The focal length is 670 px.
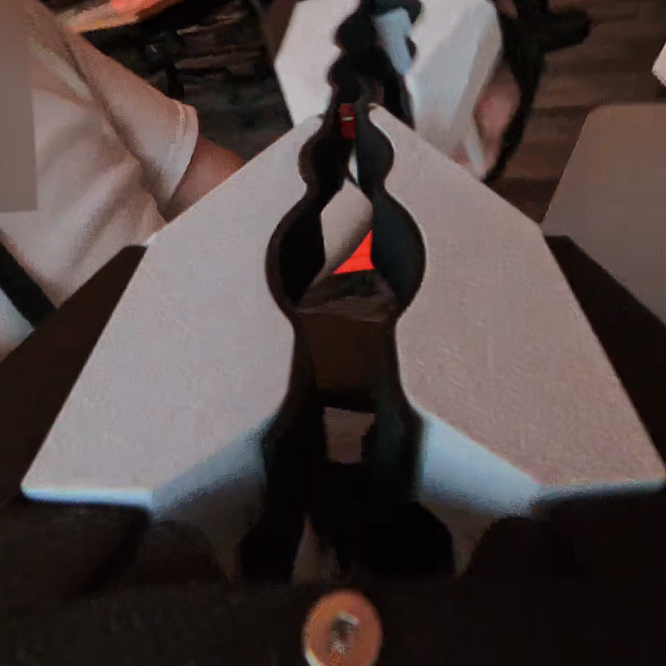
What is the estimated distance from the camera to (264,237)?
96 mm

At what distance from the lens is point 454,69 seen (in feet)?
0.529

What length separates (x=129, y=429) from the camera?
75mm

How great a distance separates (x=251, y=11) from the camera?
2578mm

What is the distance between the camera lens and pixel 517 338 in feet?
0.269

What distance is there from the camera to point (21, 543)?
6.7 cm
